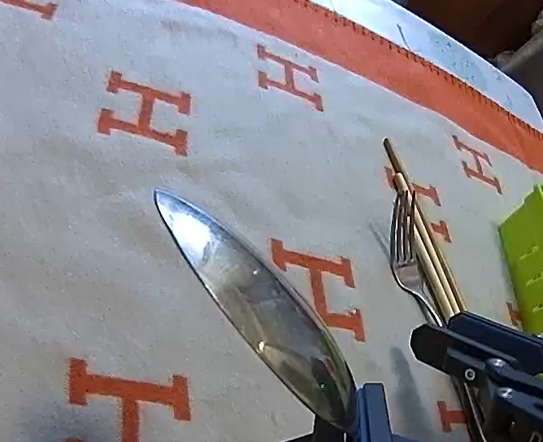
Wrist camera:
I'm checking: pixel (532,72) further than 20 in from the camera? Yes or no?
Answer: Yes
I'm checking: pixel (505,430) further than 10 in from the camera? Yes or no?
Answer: No
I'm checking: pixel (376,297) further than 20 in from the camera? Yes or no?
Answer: No
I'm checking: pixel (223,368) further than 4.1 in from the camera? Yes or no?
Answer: Yes
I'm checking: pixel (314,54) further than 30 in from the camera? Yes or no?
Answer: No
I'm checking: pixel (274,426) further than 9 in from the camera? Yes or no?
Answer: No
